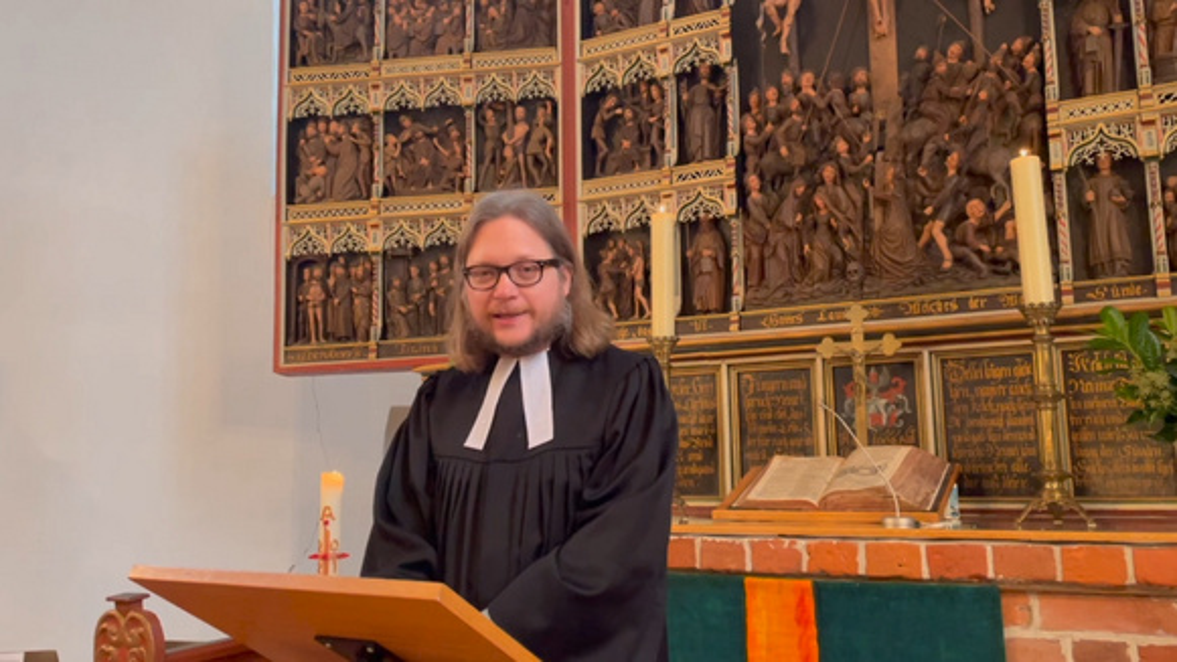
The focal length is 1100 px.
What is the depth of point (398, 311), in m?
6.246
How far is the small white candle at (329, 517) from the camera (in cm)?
314.5
